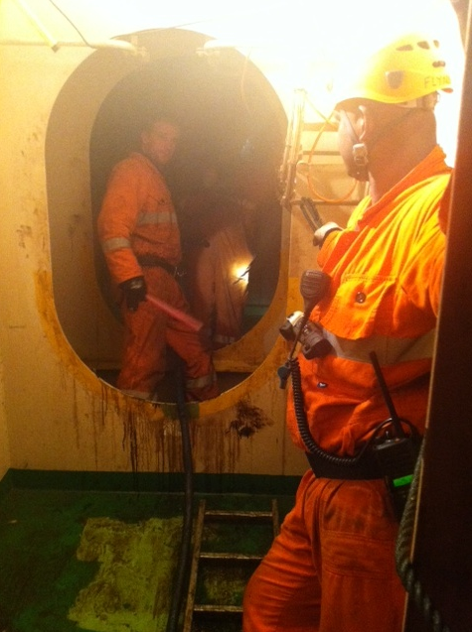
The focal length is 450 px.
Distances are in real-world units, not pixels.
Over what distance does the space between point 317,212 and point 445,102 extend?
2.86 ft

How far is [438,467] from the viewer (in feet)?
2.63

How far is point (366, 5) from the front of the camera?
2.36m

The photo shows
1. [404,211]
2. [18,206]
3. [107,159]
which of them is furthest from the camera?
[107,159]

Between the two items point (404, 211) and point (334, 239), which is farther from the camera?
point (334, 239)

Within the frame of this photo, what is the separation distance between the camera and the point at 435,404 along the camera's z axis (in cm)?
79

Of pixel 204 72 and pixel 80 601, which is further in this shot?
pixel 204 72

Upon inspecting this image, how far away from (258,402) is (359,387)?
148cm

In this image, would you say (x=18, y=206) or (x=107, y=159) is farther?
(x=107, y=159)

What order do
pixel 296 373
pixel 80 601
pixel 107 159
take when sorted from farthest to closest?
1. pixel 107 159
2. pixel 80 601
3. pixel 296 373

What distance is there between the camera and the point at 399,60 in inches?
63.1

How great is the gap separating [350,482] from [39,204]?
7.55ft

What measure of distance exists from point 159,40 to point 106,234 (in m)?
1.58

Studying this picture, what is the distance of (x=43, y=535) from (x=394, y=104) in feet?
9.51

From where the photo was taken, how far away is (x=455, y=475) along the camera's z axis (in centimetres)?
79

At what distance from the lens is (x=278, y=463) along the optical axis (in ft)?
9.98

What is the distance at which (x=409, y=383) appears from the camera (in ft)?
4.97

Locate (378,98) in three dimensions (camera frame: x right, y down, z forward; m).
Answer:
(0.50, -0.77, 1.60)

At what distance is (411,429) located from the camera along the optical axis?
58.0 inches

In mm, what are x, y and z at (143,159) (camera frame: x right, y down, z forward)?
(-753, -1279, 3703)

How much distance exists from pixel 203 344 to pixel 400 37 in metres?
2.69

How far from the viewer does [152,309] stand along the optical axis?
11.6ft

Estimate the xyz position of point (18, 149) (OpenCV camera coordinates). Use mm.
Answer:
(-1259, -966, 2631)
